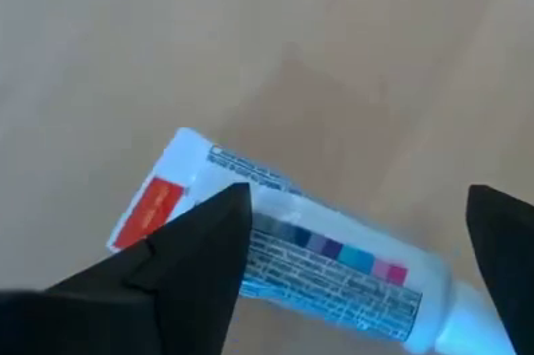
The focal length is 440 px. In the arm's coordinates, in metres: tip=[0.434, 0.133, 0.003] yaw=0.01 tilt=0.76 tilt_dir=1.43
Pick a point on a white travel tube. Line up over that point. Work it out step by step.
White travel tube: at (325, 260)
Going straight down, the gripper lands at: (360, 209)
Error right in the picture ≈ -0.010 m
Error up in the picture ≈ -0.013 m
Picture right, in the arm's axes = (cos(yaw), sin(yaw)) = (cos(0.01), sin(0.01)) = (1.000, 0.010)
Picture up, in the arm's axes = (-sin(yaw), cos(yaw)) = (-0.010, 1.000)
Move = error right * picture right + error up * picture up = -0.010 * (1.000, 0.010) + (-0.013) * (-0.010, 1.000) = (-0.010, -0.013) m
Target = tip + move = (0.434, 0.133) + (-0.010, -0.013) = (0.424, 0.120) m
Length of the move = sqrt((-0.010)^2 + (-0.013)^2) = 0.016 m
Lined up before moving (within 0.02 m)? 0.016 < 0.02, so yes
